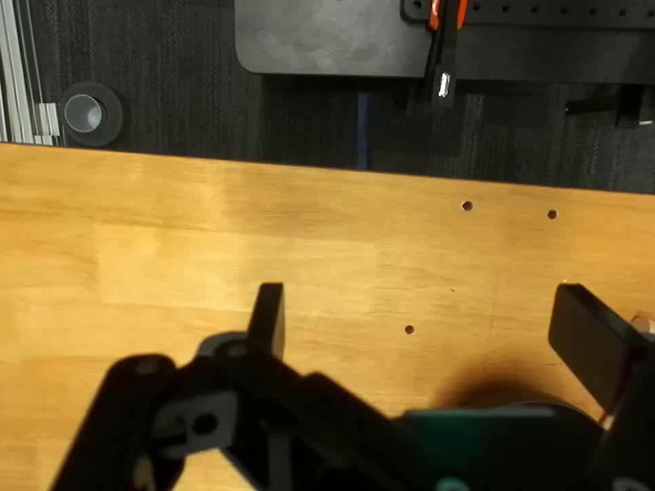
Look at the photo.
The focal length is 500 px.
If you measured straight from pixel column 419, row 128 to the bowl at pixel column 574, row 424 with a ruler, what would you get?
roughly 1.213 m
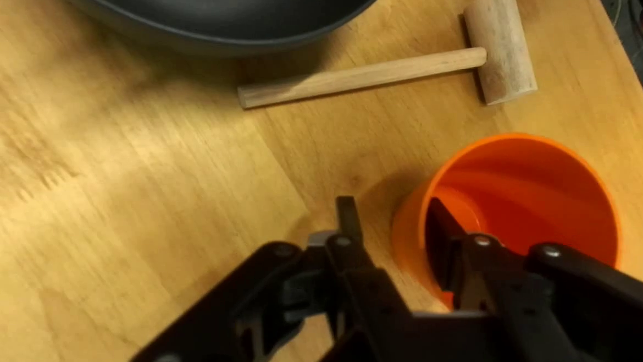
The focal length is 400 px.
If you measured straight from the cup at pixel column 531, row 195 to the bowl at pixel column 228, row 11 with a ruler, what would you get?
roughly 0.178 m
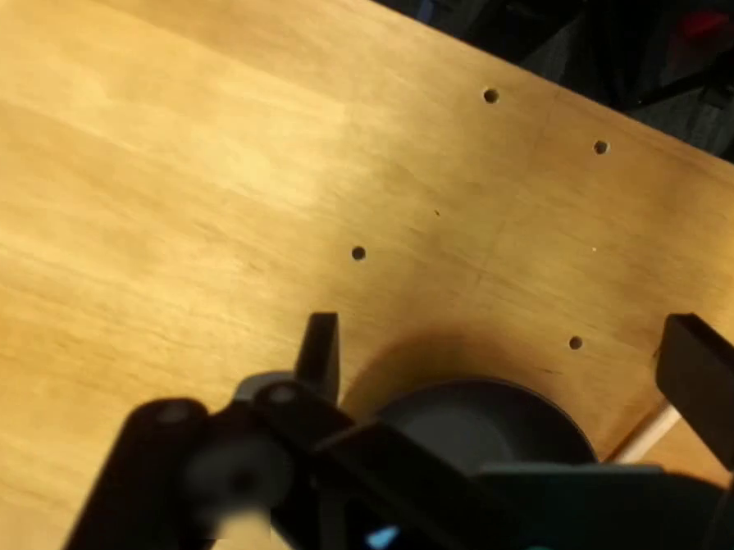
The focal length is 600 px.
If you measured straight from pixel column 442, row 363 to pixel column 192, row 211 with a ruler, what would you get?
roughly 0.190 m
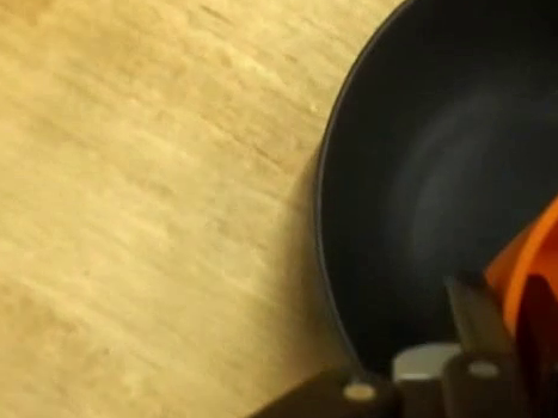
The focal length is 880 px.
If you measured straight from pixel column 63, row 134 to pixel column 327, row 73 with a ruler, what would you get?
roughly 0.096 m
